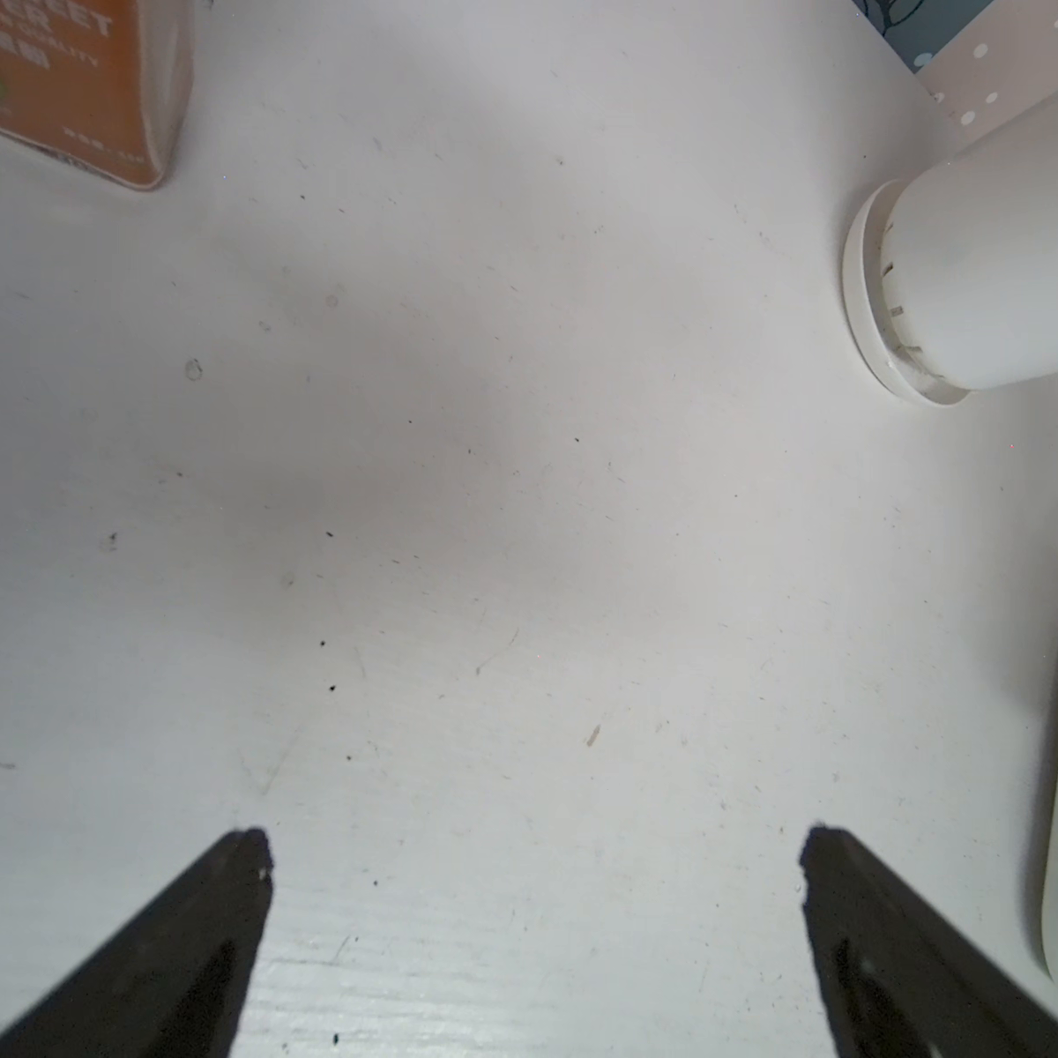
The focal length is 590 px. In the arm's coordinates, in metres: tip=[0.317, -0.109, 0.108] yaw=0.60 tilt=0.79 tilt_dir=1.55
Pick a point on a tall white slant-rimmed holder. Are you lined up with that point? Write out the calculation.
Tall white slant-rimmed holder: pixel (1051, 255)
Where the gripper would land if lowered straight down: (378, 742)
Error right in the image ≈ 0.250 m
Error up in the image ≈ 0.172 m
Image right, in the arm's axes = (cos(yaw), sin(yaw)) = (cos(0.60), sin(0.60)) = (0.825, 0.565)
Image up, in the arm's axes = (-sin(yaw), cos(yaw)) = (-0.565, 0.825)
Move = error right × image right + error up × image up = 0.250 × (0.825, 0.565) + 0.172 × (-0.565, 0.825) = (0.109, 0.283) m
Target = tip + move = (0.317, -0.109) + (0.109, 0.283) = (0.426, 0.174) m
Length of the move = √(0.109² + 0.283²) = 0.303 m
Lined up (within 0.02 m)? 0.303 ≥ 0.02, so no
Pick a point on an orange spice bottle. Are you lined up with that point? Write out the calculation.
Orange spice bottle: pixel (69, 75)
Where the gripper would land if lowered straight down: (378, 742)
Error right in the image ≈ -0.081 m
Error up in the image ≈ 0.142 m
Image right, in the arm's axes = (cos(yaw), sin(yaw)) = (cos(0.60), sin(0.60)) = (0.825, 0.565)
Image up, in the arm's axes = (-sin(yaw), cos(yaw)) = (-0.565, 0.825)
Move = error right × image right + error up × image up = -0.081 × (0.825, 0.565) + 0.142 × (-0.565, 0.825) = (-0.147, 0.071) m
Target = tip + move = (0.317, -0.109) + (-0.147, 0.071) = (0.170, -0.038) m
Length of the move = √((-0.147)² + 0.071²) = 0.163 m
Lined up (within 0.02 m)? 0.163 ≥ 0.02, so no
